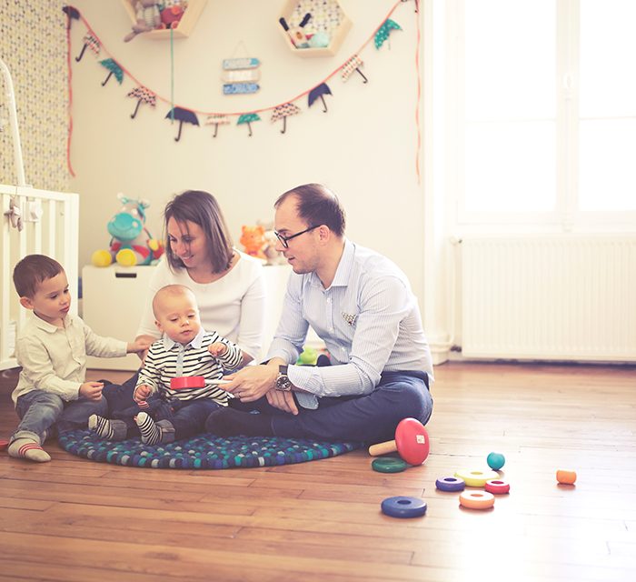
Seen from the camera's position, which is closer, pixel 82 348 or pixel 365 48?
pixel 82 348

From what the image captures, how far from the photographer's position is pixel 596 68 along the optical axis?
3.78m

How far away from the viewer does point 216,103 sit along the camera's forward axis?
4039 millimetres

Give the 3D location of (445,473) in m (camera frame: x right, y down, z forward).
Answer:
(0.30, 0.42, 1.88)

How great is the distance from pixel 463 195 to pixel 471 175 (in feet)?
0.35

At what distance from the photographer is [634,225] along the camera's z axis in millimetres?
3771

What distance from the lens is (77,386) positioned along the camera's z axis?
2273 mm

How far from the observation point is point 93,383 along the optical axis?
2.27m

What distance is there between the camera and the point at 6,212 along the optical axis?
2.64 m

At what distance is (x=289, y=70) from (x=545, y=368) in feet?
6.10

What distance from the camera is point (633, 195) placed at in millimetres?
3766

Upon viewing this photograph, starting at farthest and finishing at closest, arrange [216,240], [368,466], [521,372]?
[521,372]
[216,240]
[368,466]

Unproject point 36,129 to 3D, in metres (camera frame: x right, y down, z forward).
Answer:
(-1.38, -0.79, 3.97)

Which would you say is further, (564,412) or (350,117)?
(350,117)

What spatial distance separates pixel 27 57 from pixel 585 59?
266 centimetres

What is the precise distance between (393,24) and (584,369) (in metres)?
1.80

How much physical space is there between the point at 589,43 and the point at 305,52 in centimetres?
133

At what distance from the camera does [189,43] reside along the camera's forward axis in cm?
405

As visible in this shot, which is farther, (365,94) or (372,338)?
(365,94)

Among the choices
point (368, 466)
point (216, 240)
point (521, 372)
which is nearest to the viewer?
point (368, 466)

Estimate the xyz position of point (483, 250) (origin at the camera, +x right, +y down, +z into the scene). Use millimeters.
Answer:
(775, -189, 3775)

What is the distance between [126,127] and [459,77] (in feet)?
5.57

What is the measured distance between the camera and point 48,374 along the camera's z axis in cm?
230
